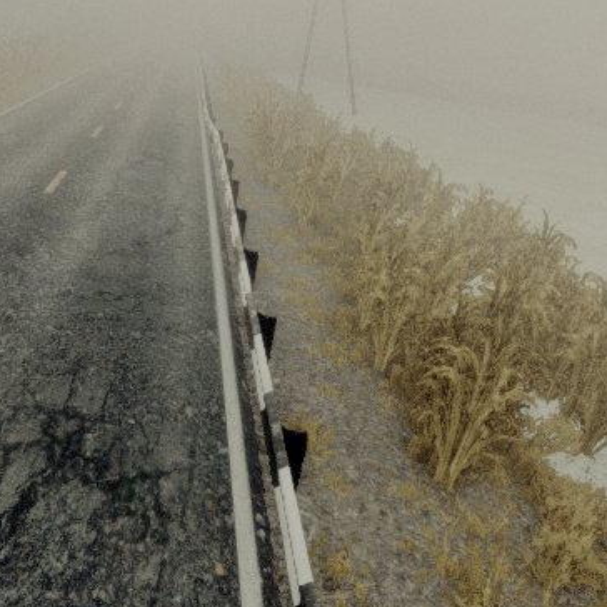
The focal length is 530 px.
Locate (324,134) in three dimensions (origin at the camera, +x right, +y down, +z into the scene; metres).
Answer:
(0.70, -6.24, 19.10)

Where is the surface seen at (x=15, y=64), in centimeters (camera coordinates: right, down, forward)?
(-1621, -1346, 2684)

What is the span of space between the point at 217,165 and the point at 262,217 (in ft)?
14.5

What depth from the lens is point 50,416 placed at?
536 cm

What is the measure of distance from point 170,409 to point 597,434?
5.27 metres

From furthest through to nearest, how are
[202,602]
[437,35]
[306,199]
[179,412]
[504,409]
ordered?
[437,35] → [306,199] → [504,409] → [179,412] → [202,602]

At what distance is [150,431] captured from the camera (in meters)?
5.56

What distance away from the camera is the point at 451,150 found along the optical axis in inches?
1173

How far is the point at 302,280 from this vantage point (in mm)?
9953

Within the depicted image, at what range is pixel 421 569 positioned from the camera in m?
5.00

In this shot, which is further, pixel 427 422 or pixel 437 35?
pixel 437 35

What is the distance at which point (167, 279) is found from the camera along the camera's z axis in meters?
8.52

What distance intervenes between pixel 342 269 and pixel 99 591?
748cm

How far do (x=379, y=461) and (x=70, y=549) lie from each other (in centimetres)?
332

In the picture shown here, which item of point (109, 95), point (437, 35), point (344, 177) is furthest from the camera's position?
point (437, 35)

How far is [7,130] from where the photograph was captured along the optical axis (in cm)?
1496

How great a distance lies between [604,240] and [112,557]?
60.1 feet

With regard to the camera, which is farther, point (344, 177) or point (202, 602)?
point (344, 177)

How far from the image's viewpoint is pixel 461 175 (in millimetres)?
24065

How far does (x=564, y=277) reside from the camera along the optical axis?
1037 cm

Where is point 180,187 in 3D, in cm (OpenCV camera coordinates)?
(-313, -296, 1296)

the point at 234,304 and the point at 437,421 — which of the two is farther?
the point at 234,304
